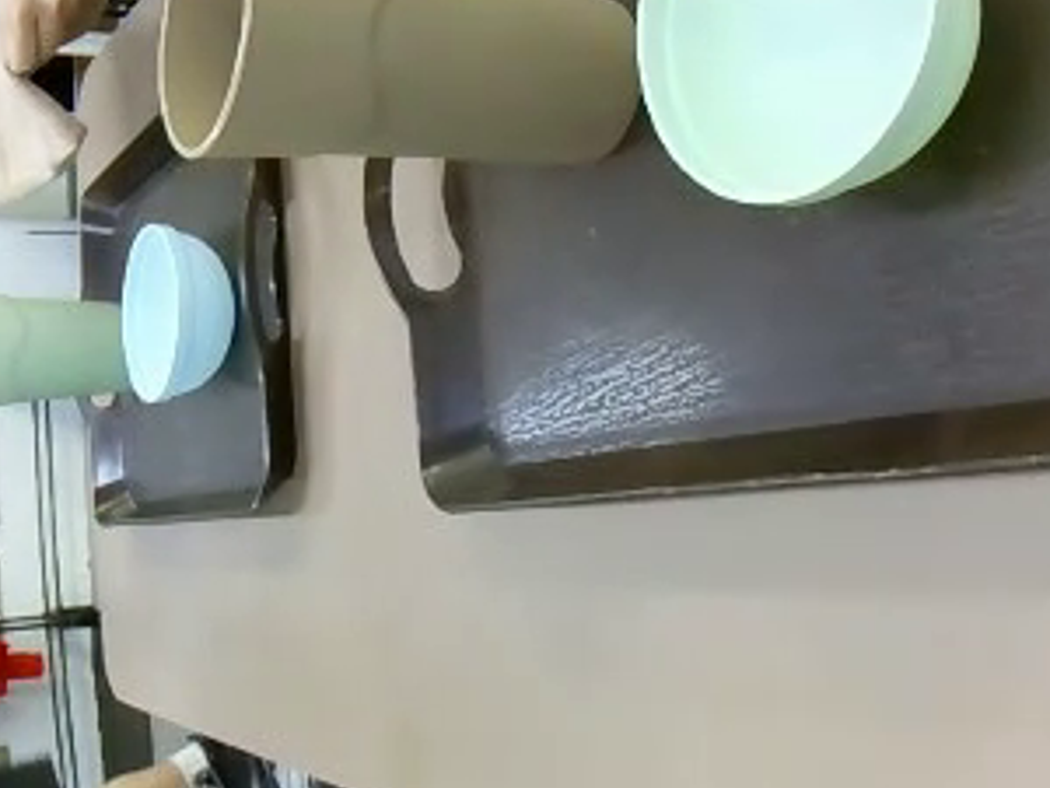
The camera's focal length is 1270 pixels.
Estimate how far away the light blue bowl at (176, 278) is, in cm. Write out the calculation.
Physical size ≈ 10.1 cm
Edge pixels: (178, 232), (178, 394)
Size in the image = 394 - 232 = 162 px
Depth = focal length × physical size / size in the image = 1270 × 10.1 / 162 = 79.2 cm
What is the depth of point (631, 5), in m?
0.453
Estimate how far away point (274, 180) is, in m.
0.731
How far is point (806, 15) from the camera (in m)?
0.363
